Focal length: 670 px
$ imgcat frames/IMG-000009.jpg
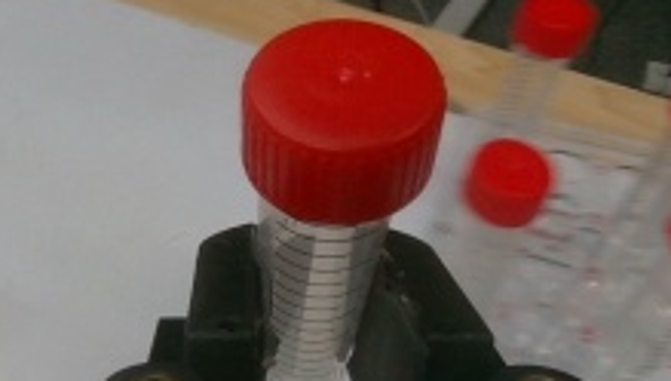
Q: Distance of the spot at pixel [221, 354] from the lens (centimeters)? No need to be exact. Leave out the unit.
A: 7
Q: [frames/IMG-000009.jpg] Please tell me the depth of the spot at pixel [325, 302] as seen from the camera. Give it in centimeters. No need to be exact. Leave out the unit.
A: 8
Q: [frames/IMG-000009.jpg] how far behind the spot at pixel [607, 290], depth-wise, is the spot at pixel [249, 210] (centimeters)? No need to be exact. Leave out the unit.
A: 8
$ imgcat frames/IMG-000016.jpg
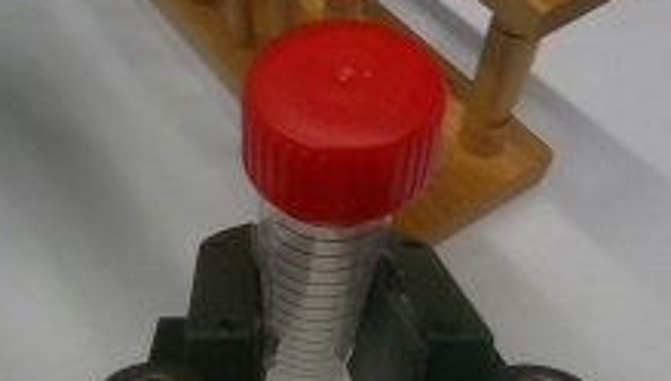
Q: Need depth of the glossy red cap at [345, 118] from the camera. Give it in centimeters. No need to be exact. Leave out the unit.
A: 6
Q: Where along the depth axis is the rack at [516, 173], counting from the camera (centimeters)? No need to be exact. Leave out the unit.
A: 22
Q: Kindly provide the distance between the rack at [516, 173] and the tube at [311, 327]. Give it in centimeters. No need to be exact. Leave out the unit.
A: 15
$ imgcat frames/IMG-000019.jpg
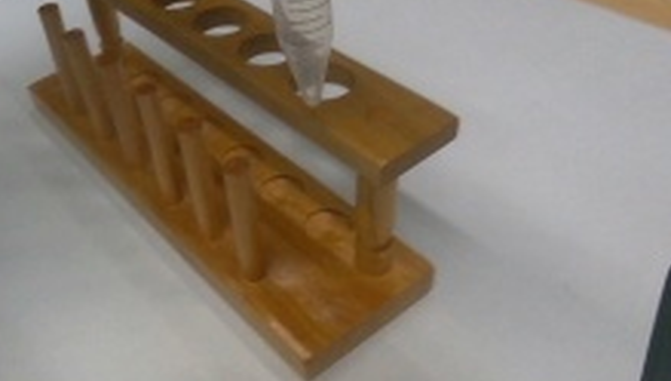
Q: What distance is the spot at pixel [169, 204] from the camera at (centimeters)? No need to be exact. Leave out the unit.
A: 29
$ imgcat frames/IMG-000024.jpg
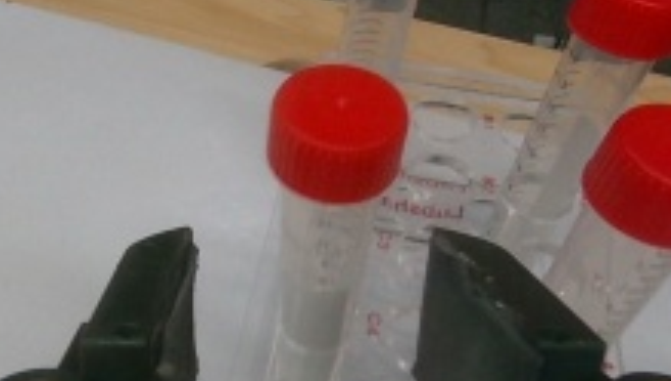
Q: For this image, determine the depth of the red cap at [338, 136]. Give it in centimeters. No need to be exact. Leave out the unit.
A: 10
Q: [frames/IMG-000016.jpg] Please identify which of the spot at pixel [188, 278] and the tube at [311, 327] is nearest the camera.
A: tube at [311, 327]
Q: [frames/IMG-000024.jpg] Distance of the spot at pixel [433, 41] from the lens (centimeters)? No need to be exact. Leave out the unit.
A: 38
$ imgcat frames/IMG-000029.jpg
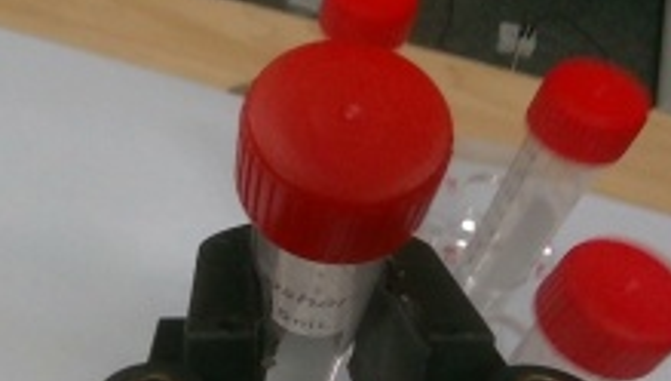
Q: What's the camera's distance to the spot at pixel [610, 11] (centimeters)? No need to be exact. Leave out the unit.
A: 159
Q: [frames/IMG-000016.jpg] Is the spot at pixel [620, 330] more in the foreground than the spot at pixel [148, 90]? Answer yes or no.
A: Yes
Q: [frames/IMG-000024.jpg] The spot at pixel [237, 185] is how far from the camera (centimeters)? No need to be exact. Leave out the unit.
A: 26
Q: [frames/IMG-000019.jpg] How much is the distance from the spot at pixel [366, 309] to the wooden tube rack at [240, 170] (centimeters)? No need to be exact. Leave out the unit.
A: 7
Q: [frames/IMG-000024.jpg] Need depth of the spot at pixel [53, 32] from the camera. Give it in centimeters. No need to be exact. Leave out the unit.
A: 32
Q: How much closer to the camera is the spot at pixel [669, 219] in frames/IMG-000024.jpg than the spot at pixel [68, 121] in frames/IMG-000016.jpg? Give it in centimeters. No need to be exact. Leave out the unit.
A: 15
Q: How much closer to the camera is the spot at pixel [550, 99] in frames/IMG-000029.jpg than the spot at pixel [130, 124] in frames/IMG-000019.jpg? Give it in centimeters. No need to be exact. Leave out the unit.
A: 15
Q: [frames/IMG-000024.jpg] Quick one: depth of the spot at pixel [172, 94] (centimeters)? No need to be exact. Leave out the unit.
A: 30
